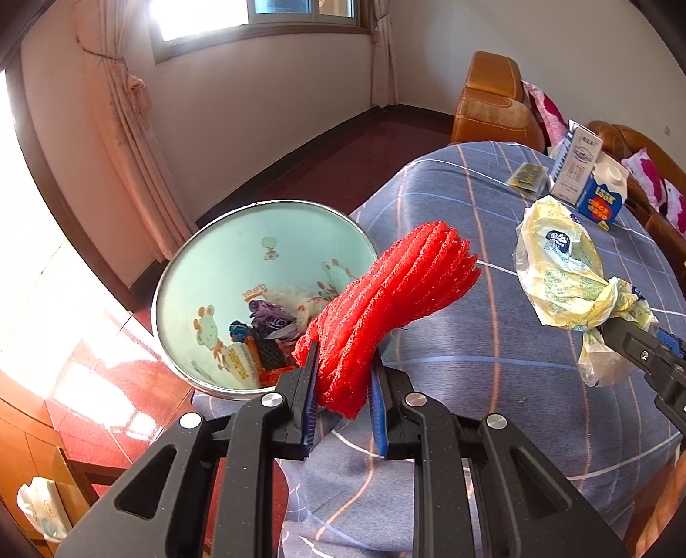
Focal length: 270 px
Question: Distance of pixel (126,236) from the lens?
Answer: Approximately 30.1 in.

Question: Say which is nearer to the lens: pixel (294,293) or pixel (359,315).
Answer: Pixel (359,315).

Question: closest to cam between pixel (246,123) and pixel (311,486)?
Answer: Pixel (311,486).

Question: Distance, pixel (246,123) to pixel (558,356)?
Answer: Approximately 56.0 in.

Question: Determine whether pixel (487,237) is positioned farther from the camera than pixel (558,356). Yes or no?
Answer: Yes.

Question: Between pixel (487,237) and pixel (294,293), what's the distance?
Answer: Approximately 10.2 in.

